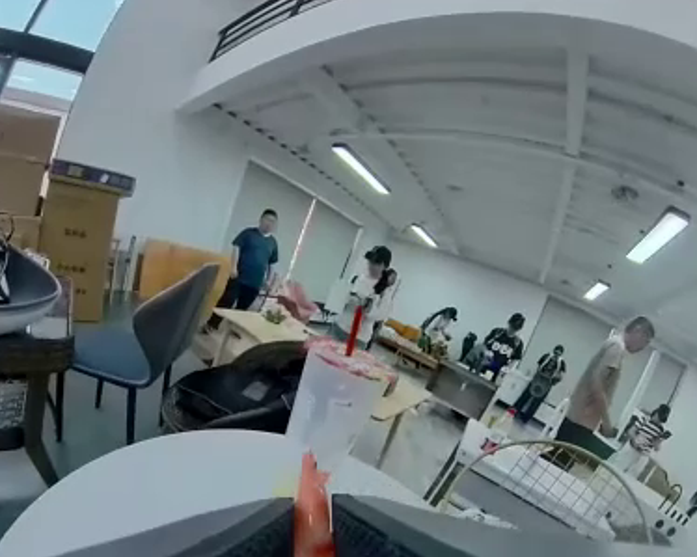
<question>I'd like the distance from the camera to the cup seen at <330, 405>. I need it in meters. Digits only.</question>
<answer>0.21</answer>
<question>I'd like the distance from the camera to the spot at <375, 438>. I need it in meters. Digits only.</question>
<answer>2.10</answer>
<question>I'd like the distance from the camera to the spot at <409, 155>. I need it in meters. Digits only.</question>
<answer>3.37</answer>
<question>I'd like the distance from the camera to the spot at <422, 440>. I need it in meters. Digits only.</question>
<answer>2.43</answer>
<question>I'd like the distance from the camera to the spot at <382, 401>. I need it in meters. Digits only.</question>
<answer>1.23</answer>
